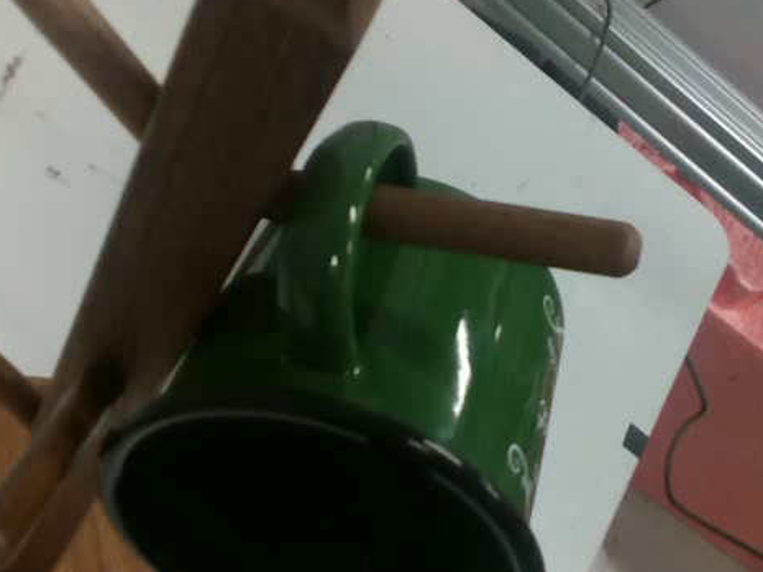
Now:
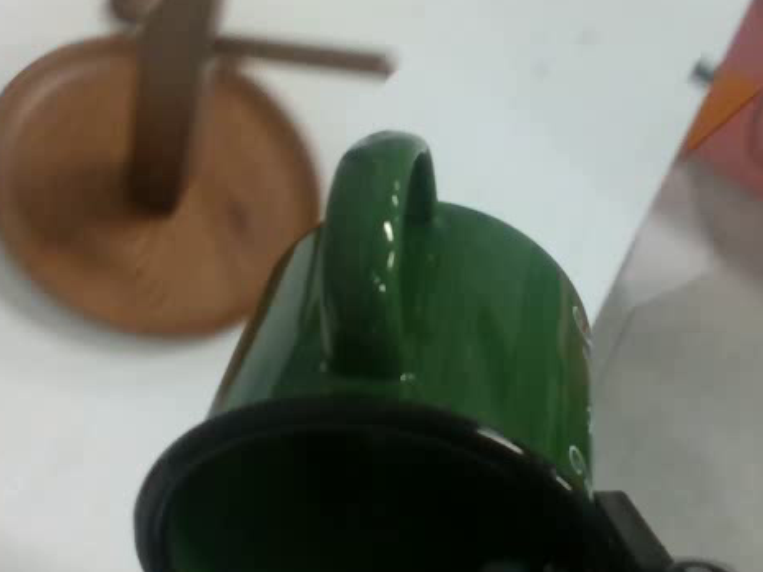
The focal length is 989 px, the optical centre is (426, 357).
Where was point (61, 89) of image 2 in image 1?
out of view
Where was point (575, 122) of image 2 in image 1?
hidden
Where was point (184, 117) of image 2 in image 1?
[61, 522]
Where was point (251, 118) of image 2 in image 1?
hidden
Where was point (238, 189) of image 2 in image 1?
[117, 564]
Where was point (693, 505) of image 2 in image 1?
out of view
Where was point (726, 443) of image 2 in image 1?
out of view
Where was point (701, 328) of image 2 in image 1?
out of view
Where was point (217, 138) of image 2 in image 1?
[101, 500]
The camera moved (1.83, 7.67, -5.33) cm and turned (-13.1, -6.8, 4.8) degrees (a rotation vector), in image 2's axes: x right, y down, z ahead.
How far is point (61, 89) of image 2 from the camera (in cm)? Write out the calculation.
Match in image 1: out of view, so can't triangulate
Depth ~ 44.6 cm
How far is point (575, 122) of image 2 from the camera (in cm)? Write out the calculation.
Match in image 1: hidden, so can't triangulate
Depth ~ 54.4 cm
